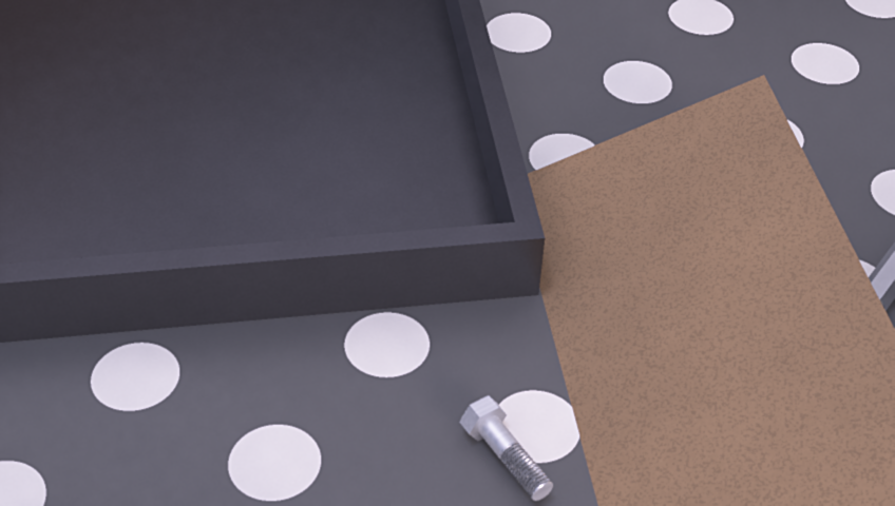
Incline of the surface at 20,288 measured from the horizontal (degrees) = 90
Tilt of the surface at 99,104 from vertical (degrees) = 90
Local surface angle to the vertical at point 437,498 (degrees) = 90
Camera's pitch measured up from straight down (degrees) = 45
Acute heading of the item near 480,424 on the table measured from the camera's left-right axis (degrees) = 57
